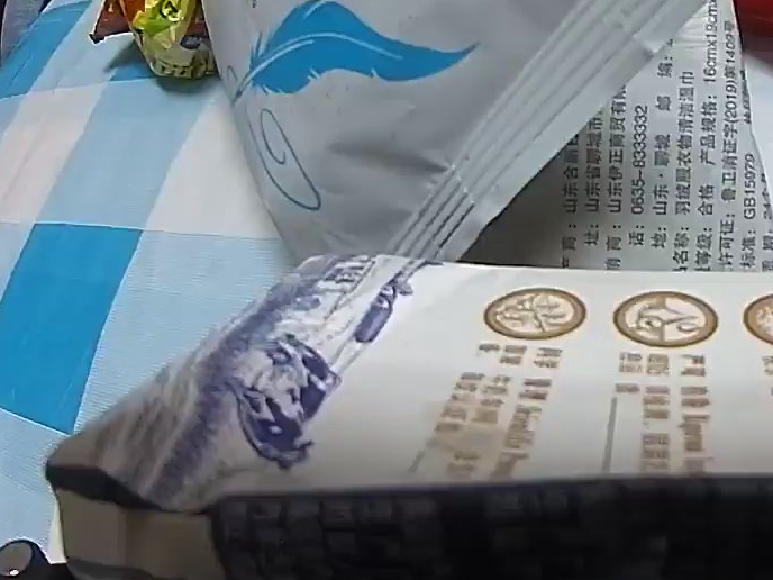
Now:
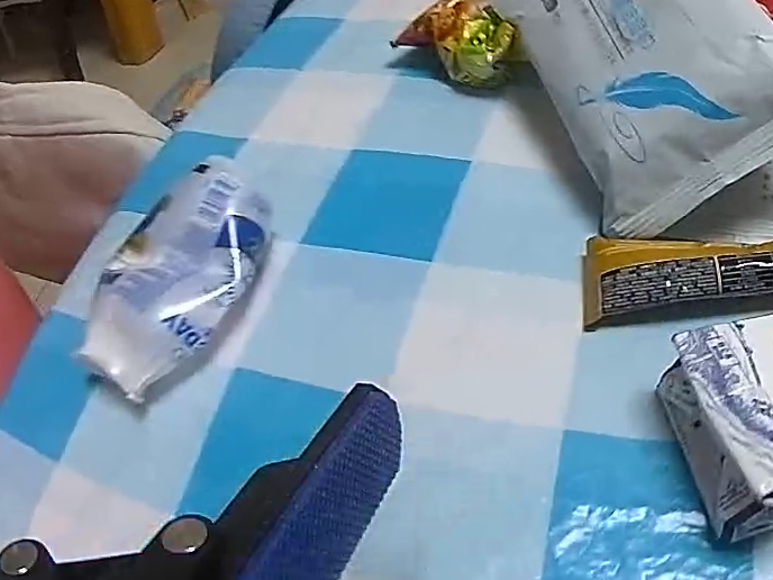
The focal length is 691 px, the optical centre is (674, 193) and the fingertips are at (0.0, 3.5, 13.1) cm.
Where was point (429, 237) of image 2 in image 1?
[74, 386]
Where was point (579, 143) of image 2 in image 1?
[257, 174]
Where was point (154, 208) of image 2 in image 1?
out of view
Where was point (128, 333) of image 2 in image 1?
out of view
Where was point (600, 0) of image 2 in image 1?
out of view
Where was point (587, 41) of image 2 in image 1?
out of view
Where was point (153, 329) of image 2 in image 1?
out of view
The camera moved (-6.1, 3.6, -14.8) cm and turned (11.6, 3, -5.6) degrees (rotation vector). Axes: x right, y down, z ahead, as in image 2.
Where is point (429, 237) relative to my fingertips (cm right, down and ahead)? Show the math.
Match in image 1: (74, 386)
Lens distortion: too large to triangulate
Depth ≈ 24.1 cm
Right of the camera ≈ -9.0 cm
Down from the camera ≈ 1.6 cm
From the fingertips = (right, down, depth) - fingertips = (-9.0, 1.6, 24.1) - (0.0, 3.5, 13.1) = (-9.0, -1.9, 11.0) cm
Between the fingers? no
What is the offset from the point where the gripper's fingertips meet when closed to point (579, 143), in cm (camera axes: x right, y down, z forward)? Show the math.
Match in image 1: (257, 174)
Lens distortion: too large to triangulate
Depth ≈ 25.4 cm
Right of the camera = (x - centre x) * depth / focal length = (579 - 674) * 25.4 / 691 = -3.5 cm
Down from the camera = (y - centre y) * depth / focal length = (143 - 193) * 25.4 / 691 = -1.8 cm
From the fingertips = (right, down, depth) - fingertips = (-3.5, -1.8, 25.4) - (0.0, 3.5, 13.1) = (-3.5, -5.3, 12.3) cm
Between the fingers? no
